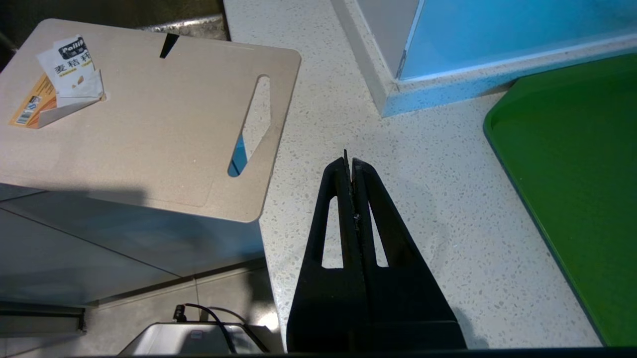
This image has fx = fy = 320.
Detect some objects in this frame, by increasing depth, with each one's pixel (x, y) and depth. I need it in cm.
beige cutting board: [165, 134], 38.1 cm
green tray: [565, 138], 39.0 cm

